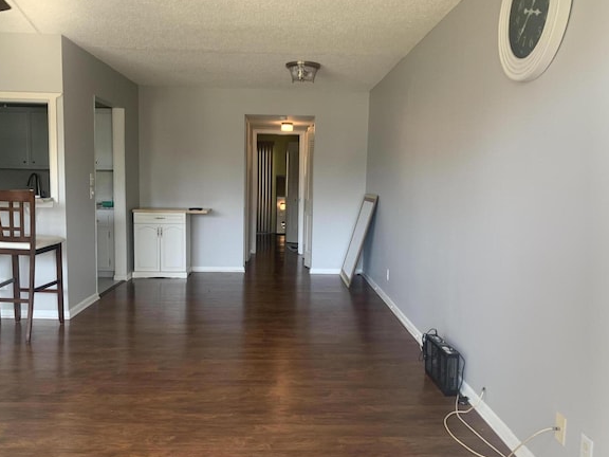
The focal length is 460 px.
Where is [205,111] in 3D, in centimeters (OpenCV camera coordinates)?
(-130, -153, 603)

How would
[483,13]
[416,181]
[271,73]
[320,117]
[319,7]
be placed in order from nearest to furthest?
1. [483,13]
2. [319,7]
3. [416,181]
4. [271,73]
5. [320,117]

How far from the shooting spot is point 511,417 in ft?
7.24

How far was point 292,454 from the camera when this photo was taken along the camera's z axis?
6.94ft

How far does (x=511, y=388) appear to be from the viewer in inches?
87.2

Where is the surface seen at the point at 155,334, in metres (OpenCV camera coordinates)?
(-1.19, 0.85, 3.66)

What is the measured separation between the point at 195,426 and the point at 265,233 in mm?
8452

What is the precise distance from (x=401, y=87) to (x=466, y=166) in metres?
1.93

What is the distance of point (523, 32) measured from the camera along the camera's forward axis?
2.11 metres

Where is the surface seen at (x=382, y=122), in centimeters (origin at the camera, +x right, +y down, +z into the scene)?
(89, -122, 532)

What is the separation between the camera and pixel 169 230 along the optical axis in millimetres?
5727

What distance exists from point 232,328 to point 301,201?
4.27m

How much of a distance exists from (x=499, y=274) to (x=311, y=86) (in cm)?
409

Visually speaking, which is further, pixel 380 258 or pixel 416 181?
pixel 380 258

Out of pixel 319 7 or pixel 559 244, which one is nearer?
pixel 559 244

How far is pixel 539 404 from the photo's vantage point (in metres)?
1.98

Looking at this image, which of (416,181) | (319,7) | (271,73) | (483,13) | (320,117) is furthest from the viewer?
(320,117)

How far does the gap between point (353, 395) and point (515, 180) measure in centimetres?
150

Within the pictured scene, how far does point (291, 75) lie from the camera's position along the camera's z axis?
16.4ft

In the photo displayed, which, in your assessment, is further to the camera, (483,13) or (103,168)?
(103,168)

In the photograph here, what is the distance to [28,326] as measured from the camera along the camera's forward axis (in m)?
3.54

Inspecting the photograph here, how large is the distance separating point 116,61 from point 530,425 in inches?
185

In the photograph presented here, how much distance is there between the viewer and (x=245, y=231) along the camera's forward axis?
21.6 ft
